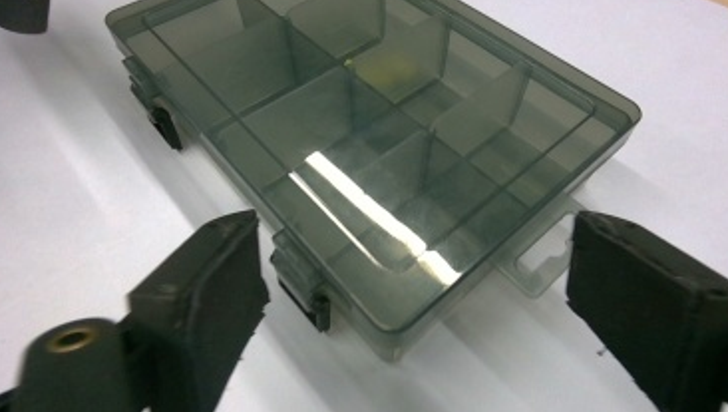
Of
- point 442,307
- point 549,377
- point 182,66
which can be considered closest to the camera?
point 442,307

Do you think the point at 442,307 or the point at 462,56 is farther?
the point at 462,56

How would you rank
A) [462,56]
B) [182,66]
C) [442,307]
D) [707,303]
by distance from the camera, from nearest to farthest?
[707,303] < [442,307] < [182,66] < [462,56]

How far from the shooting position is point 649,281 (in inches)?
2.80

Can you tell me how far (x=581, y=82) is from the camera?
0.17m

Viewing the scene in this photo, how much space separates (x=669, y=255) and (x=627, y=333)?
0.053 ft

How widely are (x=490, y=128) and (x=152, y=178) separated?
0.16 m

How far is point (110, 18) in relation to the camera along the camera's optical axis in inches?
7.95

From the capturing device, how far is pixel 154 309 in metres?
0.06

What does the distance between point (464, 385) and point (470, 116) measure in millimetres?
106

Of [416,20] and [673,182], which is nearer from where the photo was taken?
[673,182]

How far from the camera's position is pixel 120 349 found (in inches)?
2.31

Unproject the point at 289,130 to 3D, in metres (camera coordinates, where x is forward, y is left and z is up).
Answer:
(0.183, 0.031, 0.032)

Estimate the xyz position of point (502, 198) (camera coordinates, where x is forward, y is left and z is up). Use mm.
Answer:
(142, -46, 3)

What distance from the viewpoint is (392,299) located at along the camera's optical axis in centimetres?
12.3

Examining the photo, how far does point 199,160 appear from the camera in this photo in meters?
0.21

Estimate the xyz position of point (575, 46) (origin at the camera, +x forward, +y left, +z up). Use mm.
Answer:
(254, -127, 95)

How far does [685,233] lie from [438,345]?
121 mm

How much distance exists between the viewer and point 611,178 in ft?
0.66

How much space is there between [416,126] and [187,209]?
10.7 cm

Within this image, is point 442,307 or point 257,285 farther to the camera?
point 442,307

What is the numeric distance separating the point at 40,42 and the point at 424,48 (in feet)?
0.75

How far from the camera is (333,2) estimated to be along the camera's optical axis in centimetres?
22.0
